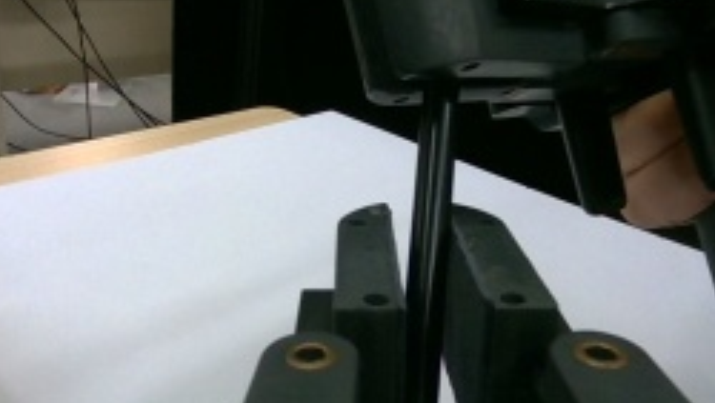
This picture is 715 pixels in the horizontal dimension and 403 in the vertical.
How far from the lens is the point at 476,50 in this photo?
93 mm

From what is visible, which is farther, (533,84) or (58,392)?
(58,392)

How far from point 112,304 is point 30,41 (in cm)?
162.7

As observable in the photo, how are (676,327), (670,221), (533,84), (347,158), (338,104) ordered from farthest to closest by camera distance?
(338,104), (347,158), (676,327), (670,221), (533,84)

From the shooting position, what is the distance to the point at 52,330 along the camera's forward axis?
321mm

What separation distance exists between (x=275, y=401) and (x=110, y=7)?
6.395ft

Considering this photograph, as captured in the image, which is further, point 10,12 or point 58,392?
point 10,12

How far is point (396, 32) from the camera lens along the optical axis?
0.310 ft

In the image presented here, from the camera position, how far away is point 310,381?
2.55 inches

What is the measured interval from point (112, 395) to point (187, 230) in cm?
16.6

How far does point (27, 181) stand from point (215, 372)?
10.19 inches

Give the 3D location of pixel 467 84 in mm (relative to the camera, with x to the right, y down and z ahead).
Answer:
(19, -20, 107)

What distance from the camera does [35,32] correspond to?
1.70 meters

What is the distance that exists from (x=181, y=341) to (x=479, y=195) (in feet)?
0.99

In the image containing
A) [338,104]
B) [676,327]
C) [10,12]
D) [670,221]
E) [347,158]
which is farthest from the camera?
[10,12]

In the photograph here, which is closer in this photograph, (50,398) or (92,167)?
(50,398)

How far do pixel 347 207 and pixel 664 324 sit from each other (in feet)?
0.80

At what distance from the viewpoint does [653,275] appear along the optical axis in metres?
0.45

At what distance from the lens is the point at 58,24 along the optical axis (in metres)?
1.72

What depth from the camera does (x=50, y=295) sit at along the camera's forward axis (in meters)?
0.35

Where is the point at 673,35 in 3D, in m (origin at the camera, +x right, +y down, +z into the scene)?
(0.060, -0.031, 0.116)

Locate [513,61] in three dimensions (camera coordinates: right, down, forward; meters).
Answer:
(0.025, -0.022, 0.099)

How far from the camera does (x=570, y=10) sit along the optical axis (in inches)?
4.15
